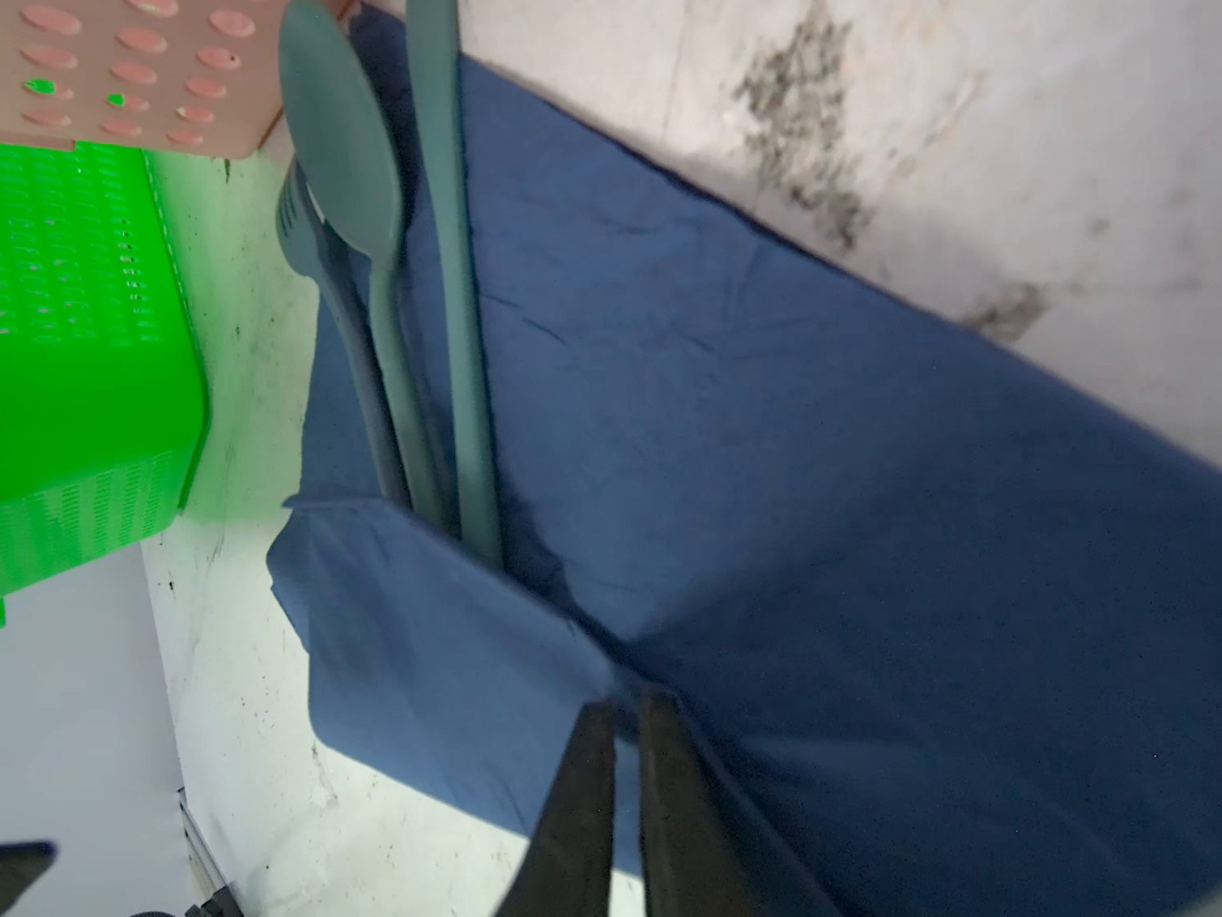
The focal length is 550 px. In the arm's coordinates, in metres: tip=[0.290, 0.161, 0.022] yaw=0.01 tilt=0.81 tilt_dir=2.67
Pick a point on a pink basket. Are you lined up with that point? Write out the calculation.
Pink basket: pixel (65, 29)
Spot straight below the gripper: (621, 723)
Gap right in the image ≈ -0.125 m
Gap up in the image ≈ 0.128 m
Image right, in the arm's axes = (cos(yaw), sin(yaw)) = (cos(0.01), sin(0.01)) = (1.000, 0.010)
Image up, in the arm's axes = (-sin(yaw), cos(yaw)) = (-0.010, 1.000)
Move = gap right * image right + gap up * image up = -0.125 * (1.000, 0.010) + 0.128 * (-0.010, 1.000) = (-0.126, 0.127) m
Target = tip + move = (0.290, 0.161) + (-0.126, 0.127) = (0.164, 0.288) m
Distance to move = sqrt((-0.126)^2 + 0.127^2) = 0.179 m
Lined up (within 0.02 m)? 0.179 >= 0.02, so no
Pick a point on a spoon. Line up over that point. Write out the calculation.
Spoon: pixel (342, 129)
Spot straight below the gripper: (621, 723)
Gap right in the image ≈ -0.074 m
Gap up in the image ≈ 0.107 m
Image right, in the arm's axes = (cos(yaw), sin(yaw)) = (cos(0.01), sin(0.01)) = (1.000, 0.010)
Image up, in the arm's axes = (-sin(yaw), cos(yaw)) = (-0.010, 1.000)
Move = gap right * image right + gap up * image up = -0.074 * (1.000, 0.010) + 0.107 * (-0.010, 1.000) = (-0.075, 0.106) m
Target = tip + move = (0.290, 0.161) + (-0.075, 0.106) = (0.215, 0.267) m
Distance to move = sqrt((-0.075)^2 + 0.106^2) = 0.130 m
Lined up already (within 0.02 m)? 0.130 >= 0.02, so no
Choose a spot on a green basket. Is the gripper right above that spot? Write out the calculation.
Green basket: pixel (22, 324)
Spot straight below the gripper: (621, 723)
Gap right in the image ≈ -0.283 m
Gap up in the image ≈ 0.070 m
Image right, in the arm's axes = (cos(yaw), sin(yaw)) = (cos(0.01), sin(0.01)) = (1.000, 0.010)
Image up, in the arm's axes = (-sin(yaw), cos(yaw)) = (-0.010, 1.000)
Move = gap right * image right + gap up * image up = -0.283 * (1.000, 0.010) + 0.070 * (-0.010, 1.000) = (-0.284, 0.067) m
Target = tip + move = (0.290, 0.161) + (-0.284, 0.067) = (0.006, 0.228) m
Distance to move = sqrt((-0.284)^2 + 0.067^2) = 0.292 m
Lined up (within 0.02 m)? 0.292 >= 0.02, so no
